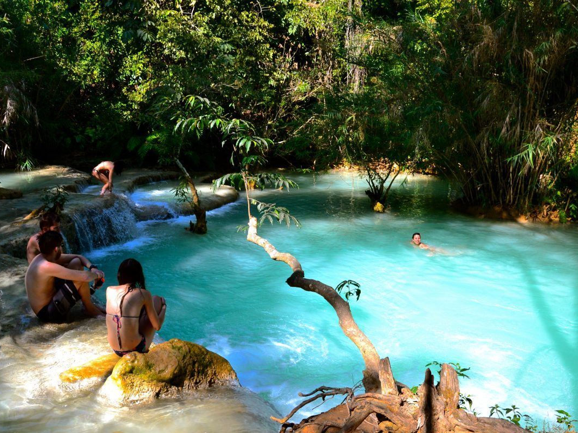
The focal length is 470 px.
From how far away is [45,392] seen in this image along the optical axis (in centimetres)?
329

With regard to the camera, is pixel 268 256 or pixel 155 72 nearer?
pixel 268 256

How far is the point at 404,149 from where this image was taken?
1048 cm

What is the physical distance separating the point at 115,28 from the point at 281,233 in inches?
375

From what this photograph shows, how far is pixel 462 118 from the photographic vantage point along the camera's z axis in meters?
9.45

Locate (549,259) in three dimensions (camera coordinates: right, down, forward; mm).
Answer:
(4575, 757, 8237)

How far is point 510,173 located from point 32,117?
11.7 metres

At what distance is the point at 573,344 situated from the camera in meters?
5.58

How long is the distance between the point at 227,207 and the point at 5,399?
8855mm

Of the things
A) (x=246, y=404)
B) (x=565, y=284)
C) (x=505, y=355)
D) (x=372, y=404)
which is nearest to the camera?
(x=372, y=404)

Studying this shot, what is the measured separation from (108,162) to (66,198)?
7.85 ft

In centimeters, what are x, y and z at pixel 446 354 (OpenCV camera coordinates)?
(179, 157, 534)

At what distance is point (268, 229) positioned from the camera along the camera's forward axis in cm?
1022

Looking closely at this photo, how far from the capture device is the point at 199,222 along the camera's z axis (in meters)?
9.16

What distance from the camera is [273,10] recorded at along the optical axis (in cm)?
1560

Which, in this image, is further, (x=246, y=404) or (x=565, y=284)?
(x=565, y=284)

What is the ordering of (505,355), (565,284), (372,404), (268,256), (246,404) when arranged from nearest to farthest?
1. (372,404)
2. (246,404)
3. (505,355)
4. (565,284)
5. (268,256)

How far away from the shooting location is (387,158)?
1143 centimetres

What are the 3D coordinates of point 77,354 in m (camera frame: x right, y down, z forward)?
(-1.67, 1.10, 3.73)

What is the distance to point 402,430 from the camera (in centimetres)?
201

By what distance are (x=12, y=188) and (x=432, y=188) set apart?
1153cm

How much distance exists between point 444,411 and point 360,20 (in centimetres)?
987
